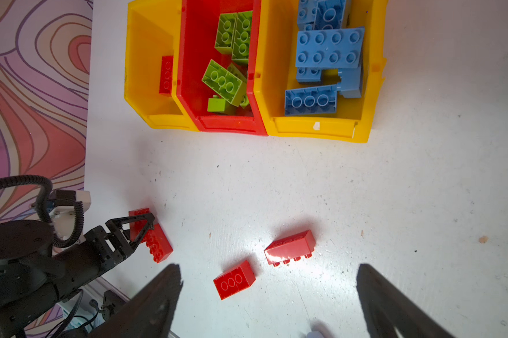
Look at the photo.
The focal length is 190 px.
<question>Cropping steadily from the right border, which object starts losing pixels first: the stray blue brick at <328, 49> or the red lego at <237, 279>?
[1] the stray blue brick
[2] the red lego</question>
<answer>1</answer>
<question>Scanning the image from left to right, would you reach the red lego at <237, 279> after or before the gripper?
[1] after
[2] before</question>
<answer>2</answer>
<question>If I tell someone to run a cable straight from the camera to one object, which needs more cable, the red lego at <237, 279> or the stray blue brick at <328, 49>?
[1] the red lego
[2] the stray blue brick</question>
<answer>1</answer>
